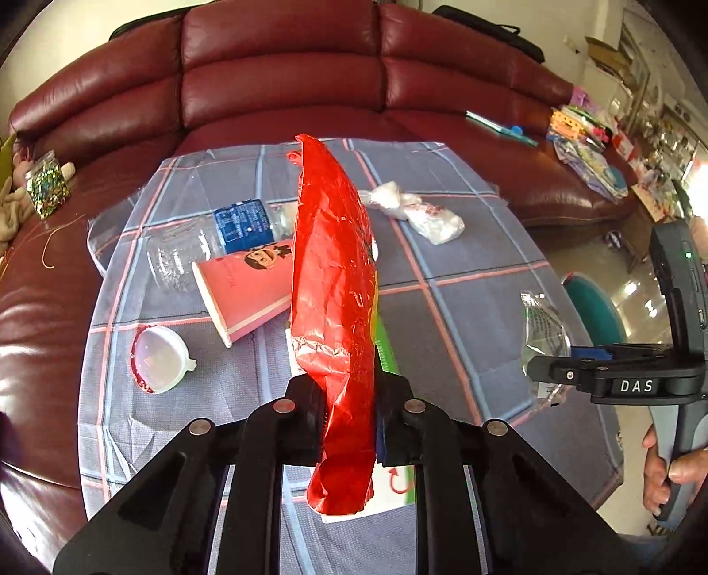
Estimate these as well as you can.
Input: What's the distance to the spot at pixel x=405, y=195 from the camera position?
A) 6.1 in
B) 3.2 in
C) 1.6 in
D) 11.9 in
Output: D
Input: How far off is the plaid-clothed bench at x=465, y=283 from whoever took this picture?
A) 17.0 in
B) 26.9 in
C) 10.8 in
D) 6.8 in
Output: C
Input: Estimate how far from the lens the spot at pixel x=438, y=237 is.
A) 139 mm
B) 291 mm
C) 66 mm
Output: B
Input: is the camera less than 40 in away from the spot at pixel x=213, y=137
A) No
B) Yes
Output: B
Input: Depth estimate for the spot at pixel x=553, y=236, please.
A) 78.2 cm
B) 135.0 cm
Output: A
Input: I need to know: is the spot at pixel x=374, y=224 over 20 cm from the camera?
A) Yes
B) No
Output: A
